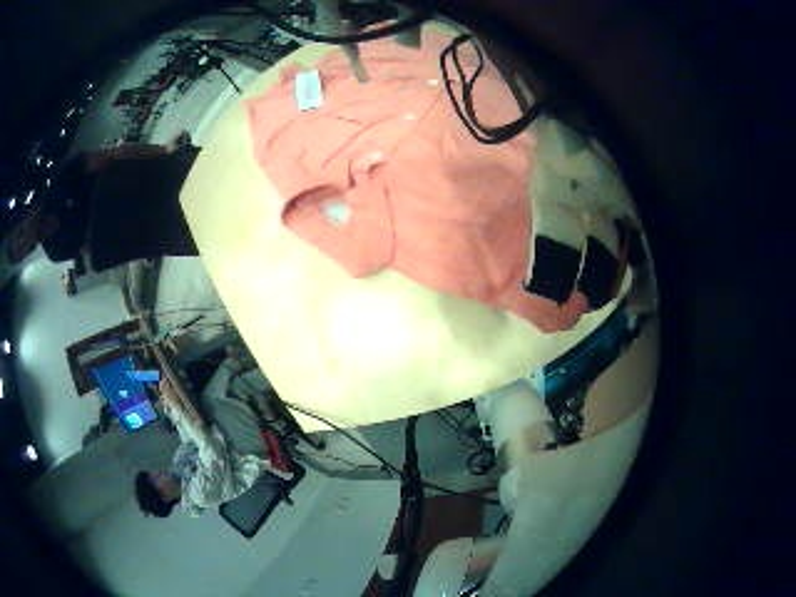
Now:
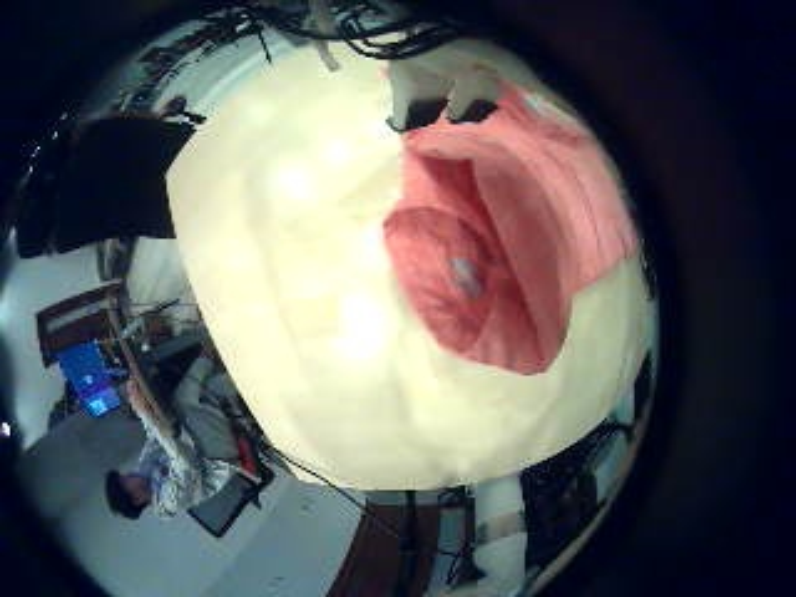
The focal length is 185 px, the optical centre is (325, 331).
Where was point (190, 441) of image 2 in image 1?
[219, 435]
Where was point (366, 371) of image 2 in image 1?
[320, 277]
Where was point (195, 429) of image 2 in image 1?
[223, 423]
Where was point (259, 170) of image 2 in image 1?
[239, 177]
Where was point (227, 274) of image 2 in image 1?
[229, 247]
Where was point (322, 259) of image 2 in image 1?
[278, 213]
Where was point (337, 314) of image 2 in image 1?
[292, 243]
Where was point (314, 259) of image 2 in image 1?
[274, 215]
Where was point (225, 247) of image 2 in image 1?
[226, 229]
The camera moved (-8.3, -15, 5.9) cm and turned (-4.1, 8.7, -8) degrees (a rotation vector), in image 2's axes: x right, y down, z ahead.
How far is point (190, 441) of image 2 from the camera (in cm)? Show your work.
Same point in image 1: (219, 435)
Lens distortion: too large to triangulate
Depth: about 74.7 cm
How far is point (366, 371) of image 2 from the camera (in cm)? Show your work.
Same point in image 1: (320, 277)
Lens distortion: small
Corrected for the turn = (320, 277) rotated by (4.1, -8.7, 8) degrees = (300, 259)
Disparity in y = 259 - 371 = -112 px
Pixels from centre = 259 - 331 = -72 px
Depth = (focal length * move down - pixels from centre * move ahead) / disparity = (185 * (-15) - (-72) * 5.9) / (-112) = (-2775 - (-424.8)) / (-112) = -2350.2 / (-112) = 21.0 cm
